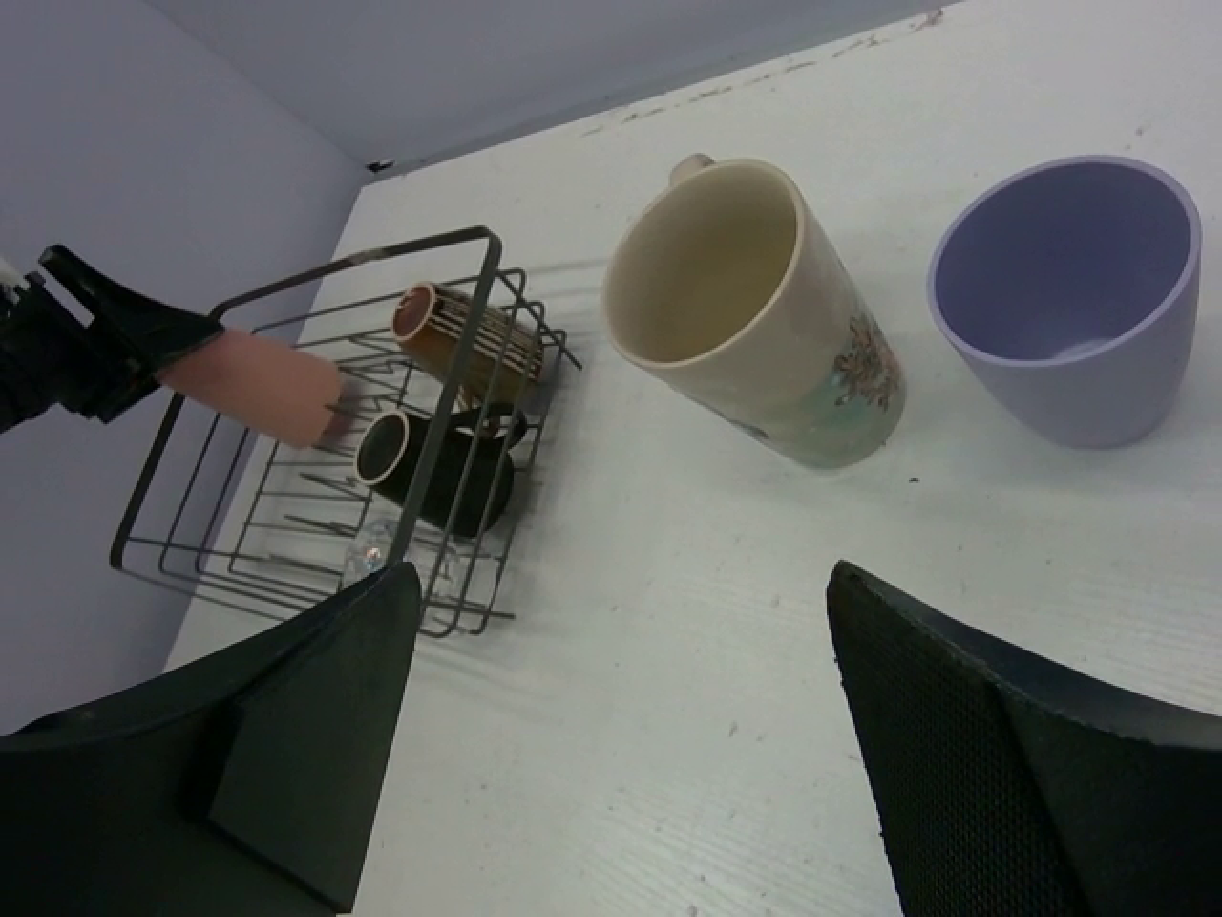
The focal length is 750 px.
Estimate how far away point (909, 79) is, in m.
0.429
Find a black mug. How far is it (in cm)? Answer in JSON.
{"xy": [392, 444], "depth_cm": 43.7}
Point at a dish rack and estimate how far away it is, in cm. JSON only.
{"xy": [239, 520], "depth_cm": 75.8}
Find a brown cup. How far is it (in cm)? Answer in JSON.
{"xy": [430, 314], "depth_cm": 44.4}
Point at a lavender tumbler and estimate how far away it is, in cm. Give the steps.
Pixel: (1066, 276)
Edges: (1064, 161), (1064, 444)
Size in the image = 444 - 161 = 283 px
Physical size ≈ 10.6 cm
Distance = focal length × physical size / size in the image = 750 × 10.6 / 283 = 28.1 cm
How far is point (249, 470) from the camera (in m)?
0.776
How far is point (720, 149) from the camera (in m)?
0.507
